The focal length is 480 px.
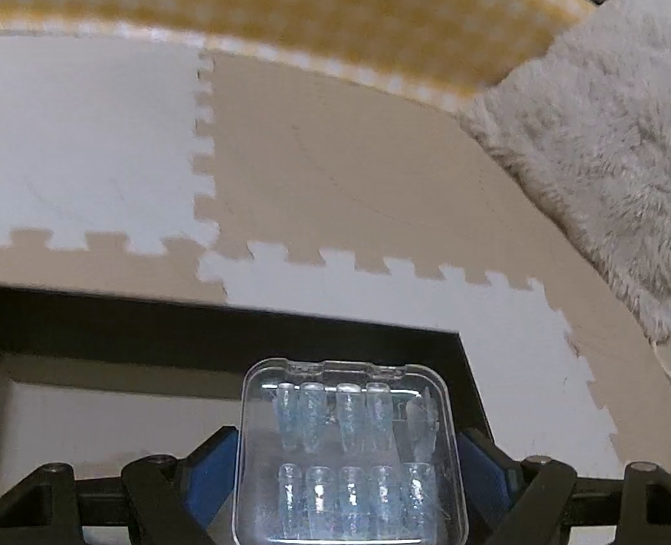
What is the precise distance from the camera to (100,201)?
0.882 feet

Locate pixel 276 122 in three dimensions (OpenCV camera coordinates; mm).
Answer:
(-52, -132, 401)

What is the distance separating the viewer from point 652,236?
0.412m

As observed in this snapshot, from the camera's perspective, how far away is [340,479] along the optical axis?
120 millimetres

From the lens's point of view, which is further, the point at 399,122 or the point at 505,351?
the point at 399,122

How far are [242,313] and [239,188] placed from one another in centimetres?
17.1

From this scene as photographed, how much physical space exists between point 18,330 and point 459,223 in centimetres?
34.5

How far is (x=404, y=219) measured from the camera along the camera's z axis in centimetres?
37.4

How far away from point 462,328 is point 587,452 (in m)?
0.128

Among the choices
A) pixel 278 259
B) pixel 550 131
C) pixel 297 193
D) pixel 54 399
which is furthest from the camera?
pixel 550 131

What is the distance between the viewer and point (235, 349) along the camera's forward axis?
0.188 meters

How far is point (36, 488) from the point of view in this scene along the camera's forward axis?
75 millimetres

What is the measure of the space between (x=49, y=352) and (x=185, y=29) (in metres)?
0.399

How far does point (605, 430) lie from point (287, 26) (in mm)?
481

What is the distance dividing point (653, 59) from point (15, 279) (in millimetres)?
584

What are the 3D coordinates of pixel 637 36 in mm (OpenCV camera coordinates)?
(327, -273, 403)

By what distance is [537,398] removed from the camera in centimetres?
30.0

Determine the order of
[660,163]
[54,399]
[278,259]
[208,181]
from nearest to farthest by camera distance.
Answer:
[54,399]
[278,259]
[208,181]
[660,163]

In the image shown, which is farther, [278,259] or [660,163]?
[660,163]

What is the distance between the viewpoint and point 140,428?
0.187 metres

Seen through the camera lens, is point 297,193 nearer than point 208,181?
No

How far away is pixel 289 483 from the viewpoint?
0.389 ft

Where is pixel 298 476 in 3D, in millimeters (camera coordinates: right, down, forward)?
(-10, 55, 120)
